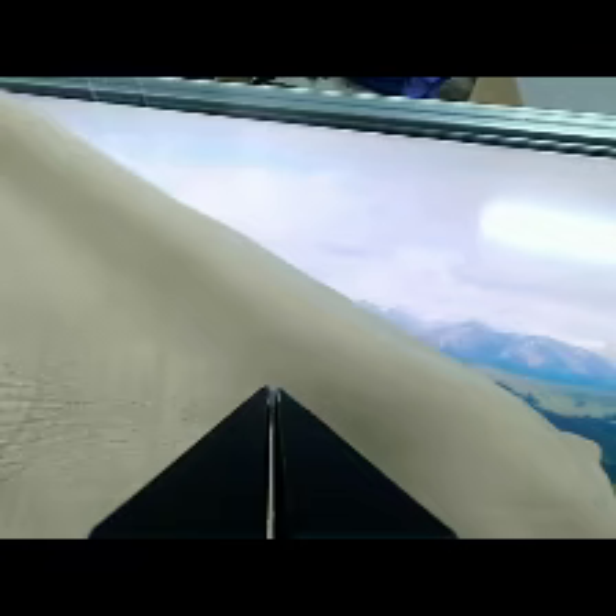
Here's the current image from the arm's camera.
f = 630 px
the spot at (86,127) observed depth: 107.9 centimeters
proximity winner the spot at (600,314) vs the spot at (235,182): the spot at (600,314)
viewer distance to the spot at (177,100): 109.6 centimeters
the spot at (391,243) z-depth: 78.2 centimeters
